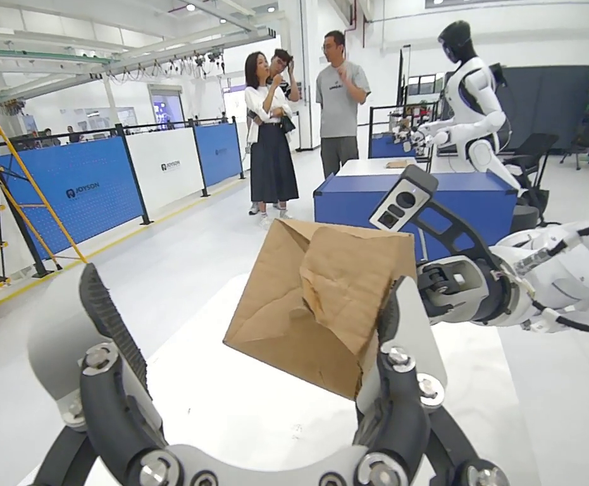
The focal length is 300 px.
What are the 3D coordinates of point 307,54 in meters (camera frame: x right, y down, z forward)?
(0.212, -3.248, 5.546)

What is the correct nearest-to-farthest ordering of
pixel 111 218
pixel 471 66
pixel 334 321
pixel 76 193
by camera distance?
pixel 334 321 < pixel 471 66 < pixel 76 193 < pixel 111 218

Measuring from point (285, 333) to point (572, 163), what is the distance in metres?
6.682

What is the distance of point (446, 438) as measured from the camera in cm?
7.7

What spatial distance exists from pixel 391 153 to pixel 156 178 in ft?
9.063

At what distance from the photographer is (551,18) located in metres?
5.070

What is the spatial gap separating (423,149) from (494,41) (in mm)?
5016

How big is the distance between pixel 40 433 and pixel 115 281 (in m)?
1.396

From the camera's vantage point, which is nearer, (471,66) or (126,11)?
(471,66)

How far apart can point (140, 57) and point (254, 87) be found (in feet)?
12.916

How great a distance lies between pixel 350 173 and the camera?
219.8cm

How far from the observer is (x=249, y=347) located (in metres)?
0.141

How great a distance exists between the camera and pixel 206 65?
577.6cm

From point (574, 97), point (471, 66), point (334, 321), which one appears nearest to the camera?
point (334, 321)

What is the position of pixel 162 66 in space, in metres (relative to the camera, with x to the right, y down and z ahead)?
(-2.376, -3.182, 5.493)

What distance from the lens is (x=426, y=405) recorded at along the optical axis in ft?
0.264

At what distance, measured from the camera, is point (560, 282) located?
0.946ft

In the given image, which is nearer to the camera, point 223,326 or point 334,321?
point 334,321

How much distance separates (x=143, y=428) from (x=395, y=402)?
2.48 inches

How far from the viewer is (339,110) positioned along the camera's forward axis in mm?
2852

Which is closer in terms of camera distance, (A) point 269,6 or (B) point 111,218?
(B) point 111,218

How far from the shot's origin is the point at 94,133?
3.091 metres

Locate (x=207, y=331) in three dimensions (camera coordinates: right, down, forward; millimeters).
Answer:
(-177, 181, 593)
